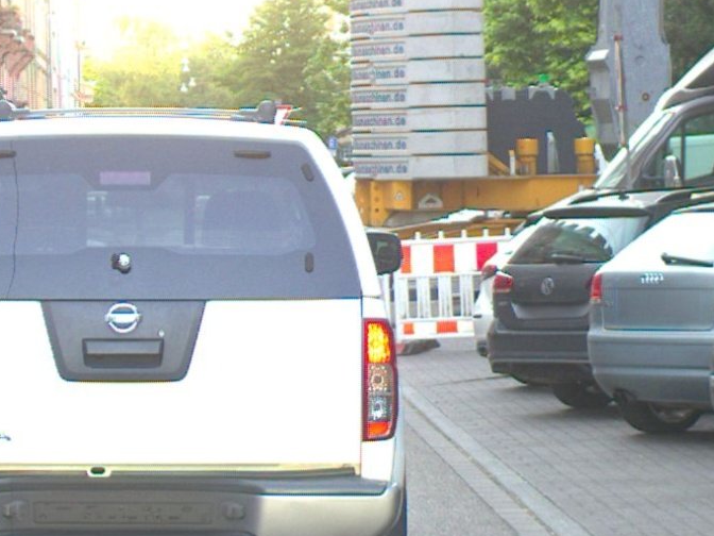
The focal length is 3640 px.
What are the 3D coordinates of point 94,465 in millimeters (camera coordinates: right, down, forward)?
(-802, 600, 11114)

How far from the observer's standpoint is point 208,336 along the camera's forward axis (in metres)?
11.1

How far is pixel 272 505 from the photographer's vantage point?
11061 millimetres

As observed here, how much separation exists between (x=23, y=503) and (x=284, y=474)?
2.64ft

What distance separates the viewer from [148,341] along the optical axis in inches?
435

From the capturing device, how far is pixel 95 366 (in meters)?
11.1

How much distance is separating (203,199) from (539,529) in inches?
210

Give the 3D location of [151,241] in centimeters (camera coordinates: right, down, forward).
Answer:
(-71, -9, 1259)

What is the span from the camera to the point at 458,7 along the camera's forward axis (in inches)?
1635

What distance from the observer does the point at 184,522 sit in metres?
11.1

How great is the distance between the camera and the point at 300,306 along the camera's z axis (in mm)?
11104

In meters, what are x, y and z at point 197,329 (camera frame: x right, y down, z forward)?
(-0.49, 0.19, 11.11)

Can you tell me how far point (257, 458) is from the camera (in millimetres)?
11152

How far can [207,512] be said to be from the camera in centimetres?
1109
